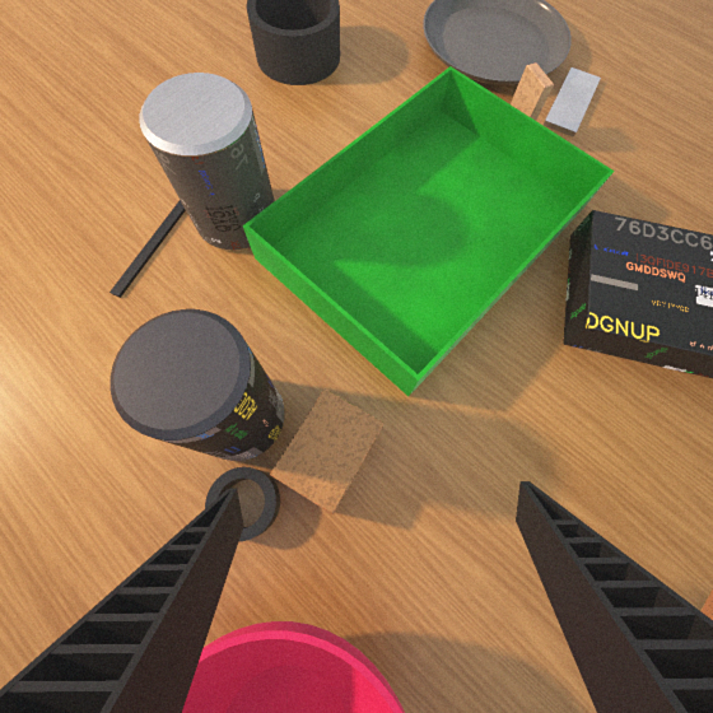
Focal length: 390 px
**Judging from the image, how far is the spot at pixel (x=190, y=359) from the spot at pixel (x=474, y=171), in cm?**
Approx. 33.3 cm.

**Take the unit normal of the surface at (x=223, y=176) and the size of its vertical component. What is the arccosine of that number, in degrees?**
Approx. 90 deg.

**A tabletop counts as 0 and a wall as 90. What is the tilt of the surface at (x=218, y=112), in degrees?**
Approx. 0 deg.

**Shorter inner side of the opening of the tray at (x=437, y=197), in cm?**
Approx. 17.4 cm.

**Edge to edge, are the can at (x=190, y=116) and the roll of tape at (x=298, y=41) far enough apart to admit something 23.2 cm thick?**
No.

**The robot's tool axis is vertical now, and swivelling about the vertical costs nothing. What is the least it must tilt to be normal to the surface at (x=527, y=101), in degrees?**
Approx. 90 deg.

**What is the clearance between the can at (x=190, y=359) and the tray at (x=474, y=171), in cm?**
Approx. 6.8 cm.

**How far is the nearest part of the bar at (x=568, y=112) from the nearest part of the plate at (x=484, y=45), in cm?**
Approx. 1.5 cm.

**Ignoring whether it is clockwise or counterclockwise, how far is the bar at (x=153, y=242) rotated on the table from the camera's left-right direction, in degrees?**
Approx. 66 deg.

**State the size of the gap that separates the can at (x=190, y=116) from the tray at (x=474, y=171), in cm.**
Approx. 0.7 cm.

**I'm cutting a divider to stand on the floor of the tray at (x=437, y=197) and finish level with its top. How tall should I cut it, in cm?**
Approx. 4.2 cm.

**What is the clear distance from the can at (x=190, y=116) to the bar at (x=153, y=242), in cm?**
Approx. 1.1 cm.

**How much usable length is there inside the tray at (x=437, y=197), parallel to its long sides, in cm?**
Approx. 25.2 cm.

